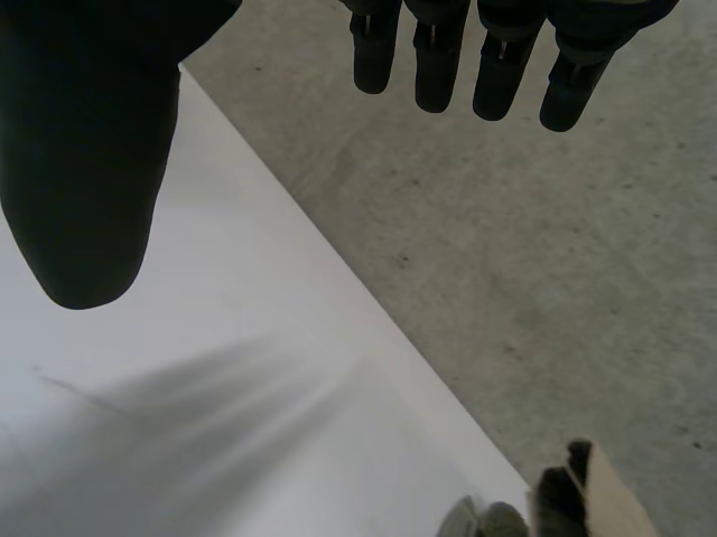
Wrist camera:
Operator: So how far away from us is the spot at x=324, y=305 in this picture? [inches] A rough figure will do. Answer in a sentence.
Robot: In camera coordinates, the spot at x=324, y=305 has a depth of 21 inches.
Operator: Which is the closer of the two, the spot at x=275, y=57 or the spot at x=307, y=282? Answer in a sentence.
Robot: Of the spot at x=275, y=57 and the spot at x=307, y=282, nearest the camera position is the spot at x=307, y=282.
Operator: 30 inches: is the spot at x=396, y=339 farther than that from the camera? True or false?
Robot: false
Operator: Depth to the spot at x=185, y=147, please. [inches] A rough figure will do. Answer in a sentence.
Robot: The estimated depth of the spot at x=185, y=147 from the camera is 22 inches.
Operator: Report the point-to-point distance between the spot at x=307, y=282 and the spot at x=495, y=223. [inches] A rough figure will do. Answer in a sentence.
Robot: The real-world distance between the spot at x=307, y=282 and the spot at x=495, y=223 is approximately 11 inches.
Operator: What's the distance to the spot at x=584, y=187 from the camera position? [inches] A rough figure will do. Answer in a sentence.
Robot: The camera is separated from the spot at x=584, y=187 by 23 inches.
